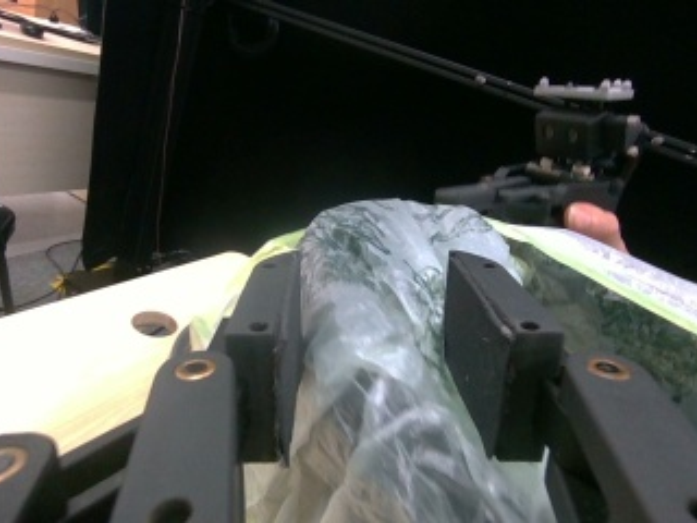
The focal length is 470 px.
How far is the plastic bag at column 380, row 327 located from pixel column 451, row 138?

Approx. 3.9 ft

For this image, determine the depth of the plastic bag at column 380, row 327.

Approx. 0.4 ft

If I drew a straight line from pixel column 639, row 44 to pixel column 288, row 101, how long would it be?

Approx. 2.9 ft

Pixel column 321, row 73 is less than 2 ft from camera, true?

No

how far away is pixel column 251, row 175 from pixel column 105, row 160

Approx. 1.4 ft

